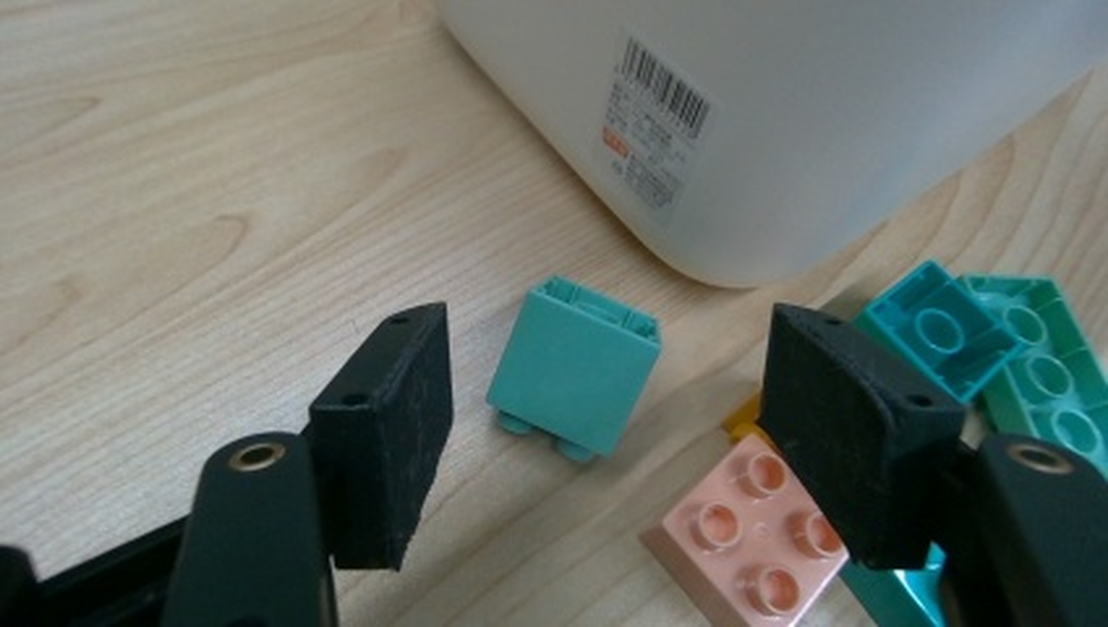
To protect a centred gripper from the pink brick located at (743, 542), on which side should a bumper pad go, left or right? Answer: Right
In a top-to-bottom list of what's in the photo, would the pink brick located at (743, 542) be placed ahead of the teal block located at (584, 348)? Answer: No
